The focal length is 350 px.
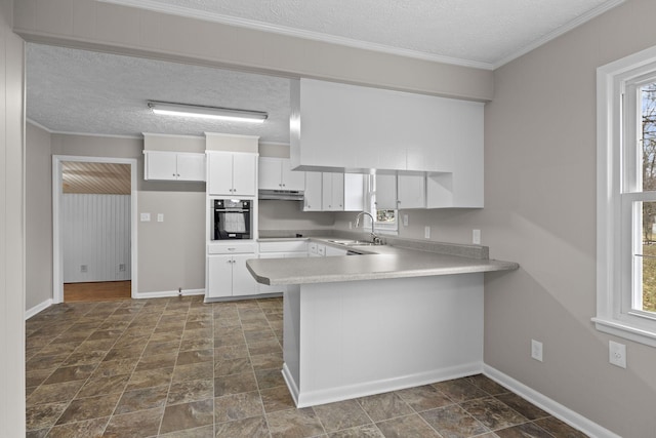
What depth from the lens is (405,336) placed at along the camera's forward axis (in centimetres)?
255

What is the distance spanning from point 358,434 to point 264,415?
0.59 metres

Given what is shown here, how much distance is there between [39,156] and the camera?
4598 millimetres

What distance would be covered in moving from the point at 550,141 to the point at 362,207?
3406mm

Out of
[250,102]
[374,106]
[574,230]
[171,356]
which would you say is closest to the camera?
[574,230]

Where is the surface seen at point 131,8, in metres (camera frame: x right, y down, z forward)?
(-1.08, -1.16, 1.91)

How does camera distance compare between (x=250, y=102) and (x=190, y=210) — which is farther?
(x=190, y=210)

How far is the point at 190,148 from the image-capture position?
5.18m

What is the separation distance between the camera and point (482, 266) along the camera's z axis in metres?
2.43

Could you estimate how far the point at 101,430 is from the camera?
6.63ft

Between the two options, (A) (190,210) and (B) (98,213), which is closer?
(A) (190,210)

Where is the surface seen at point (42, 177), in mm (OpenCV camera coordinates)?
(-3840, -552, 4672)

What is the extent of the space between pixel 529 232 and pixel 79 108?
459 cm

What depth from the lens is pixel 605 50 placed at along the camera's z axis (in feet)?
6.43

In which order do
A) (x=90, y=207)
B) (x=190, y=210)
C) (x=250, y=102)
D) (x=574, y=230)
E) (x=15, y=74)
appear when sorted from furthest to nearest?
(x=90, y=207) > (x=190, y=210) > (x=250, y=102) > (x=574, y=230) > (x=15, y=74)

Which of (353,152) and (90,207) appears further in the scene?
(90,207)

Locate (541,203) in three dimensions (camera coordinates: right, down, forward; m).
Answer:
(1.43, -0.10, 2.33)

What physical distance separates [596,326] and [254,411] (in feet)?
6.90

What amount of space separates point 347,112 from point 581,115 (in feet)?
4.68

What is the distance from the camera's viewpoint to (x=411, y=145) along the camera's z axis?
2.61 metres

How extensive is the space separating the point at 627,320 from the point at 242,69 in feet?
8.61

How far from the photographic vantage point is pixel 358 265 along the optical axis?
8.11ft

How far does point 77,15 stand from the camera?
6.03 ft
